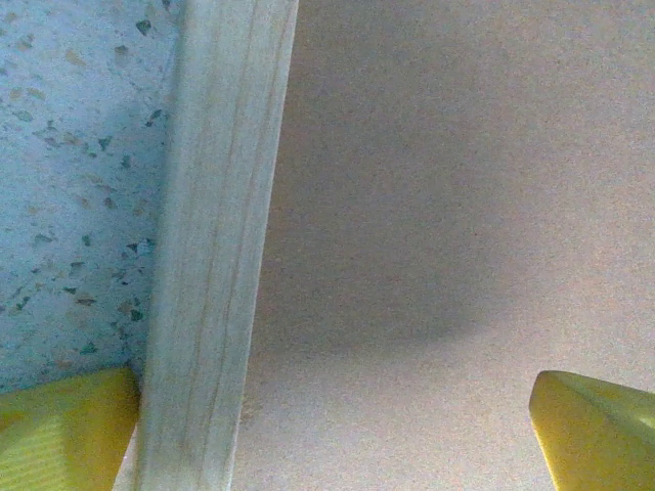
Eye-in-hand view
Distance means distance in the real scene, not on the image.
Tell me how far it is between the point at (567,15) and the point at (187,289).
14.3 centimeters.
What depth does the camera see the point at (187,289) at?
8.4 centimeters.
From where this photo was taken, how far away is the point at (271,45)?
8.3 centimeters.
